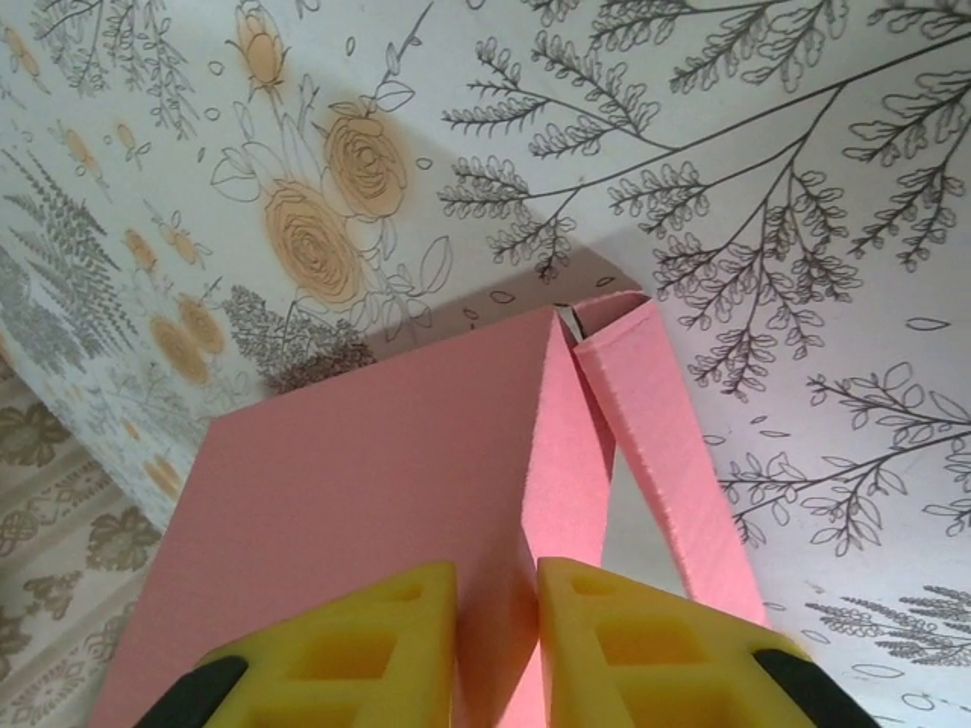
In this wrist-cam shot, is the box at (349, 501) on the left or the right side of the fingers? -> left
Forward distance along the approach axis, fingertips to the box at (349, 501)? No need to be exact. -> roughly 5 cm
